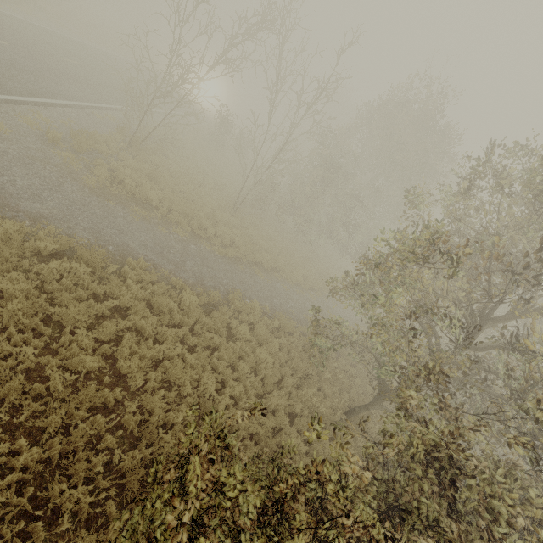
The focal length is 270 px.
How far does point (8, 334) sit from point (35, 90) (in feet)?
40.3

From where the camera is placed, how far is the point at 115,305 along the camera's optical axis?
7.91 metres

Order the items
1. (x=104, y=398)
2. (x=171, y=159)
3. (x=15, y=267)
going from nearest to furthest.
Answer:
(x=104, y=398)
(x=15, y=267)
(x=171, y=159)

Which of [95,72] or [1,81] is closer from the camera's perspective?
[1,81]

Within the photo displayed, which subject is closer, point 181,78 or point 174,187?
point 181,78

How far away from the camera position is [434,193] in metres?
34.5

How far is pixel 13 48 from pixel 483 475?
22551 millimetres

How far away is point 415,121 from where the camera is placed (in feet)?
61.6

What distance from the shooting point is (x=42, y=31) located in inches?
667

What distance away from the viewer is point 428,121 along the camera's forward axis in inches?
729

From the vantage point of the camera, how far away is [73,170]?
1045cm

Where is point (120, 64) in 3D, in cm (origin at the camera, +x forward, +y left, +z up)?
(2328, 1299, 1779)

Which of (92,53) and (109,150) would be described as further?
(92,53)

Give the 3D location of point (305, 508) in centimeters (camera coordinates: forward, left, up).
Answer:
(386, -48, -337)

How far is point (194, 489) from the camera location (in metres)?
2.54

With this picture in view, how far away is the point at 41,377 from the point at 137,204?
324 inches

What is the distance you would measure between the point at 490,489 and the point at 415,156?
781 inches

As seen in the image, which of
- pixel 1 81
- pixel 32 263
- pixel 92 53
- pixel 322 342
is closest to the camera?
pixel 32 263

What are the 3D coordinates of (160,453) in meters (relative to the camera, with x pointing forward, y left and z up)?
(5.79, 2.36, -3.88)

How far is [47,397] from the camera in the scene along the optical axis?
525 cm

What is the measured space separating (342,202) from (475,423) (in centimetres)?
1754

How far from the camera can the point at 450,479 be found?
12.9 ft
